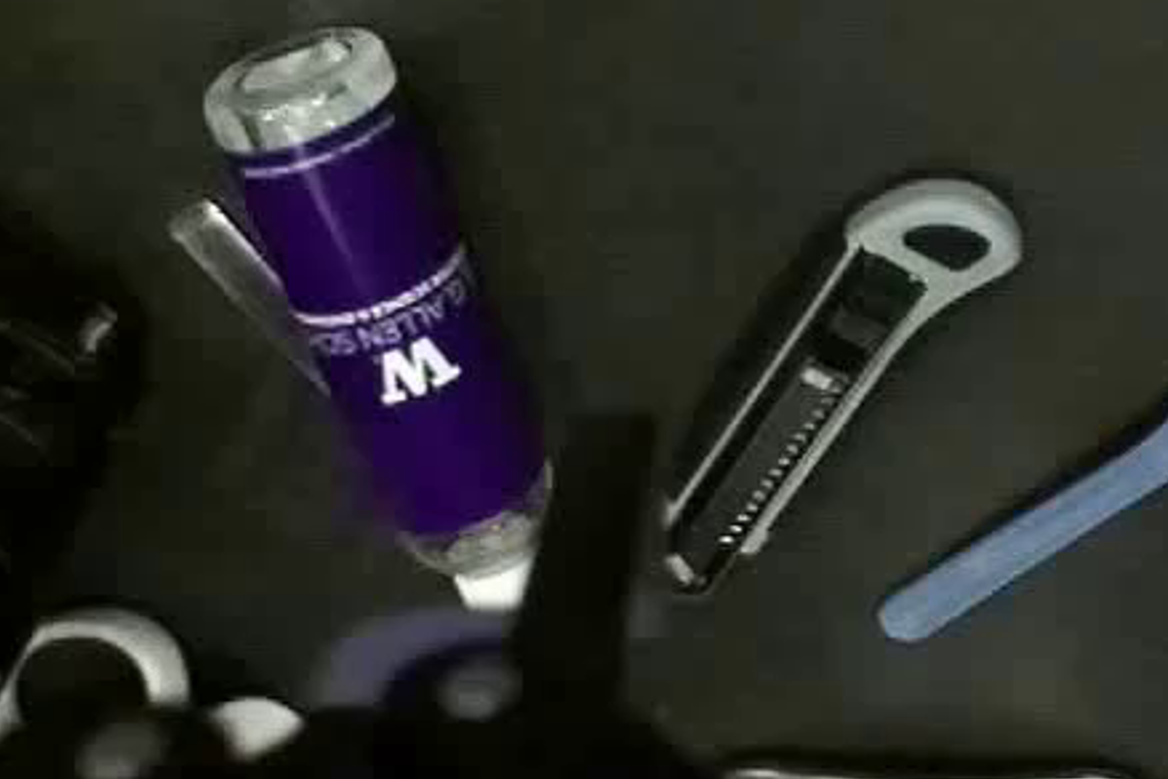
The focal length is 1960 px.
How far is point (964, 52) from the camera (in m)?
0.55
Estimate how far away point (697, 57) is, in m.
0.56
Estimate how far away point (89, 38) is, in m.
0.57
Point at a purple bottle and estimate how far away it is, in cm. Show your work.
Pixel: (340, 172)
Endpoints: (316, 357), (475, 287)
Span in pixels = √((475 - 316)² + (357 - 287)²) = 174 px
Physical span ≈ 4.7 cm
Distance from the camera = focal length × physical span / span in pixels = 1960 × 4.7 / 174 = 52.9 cm
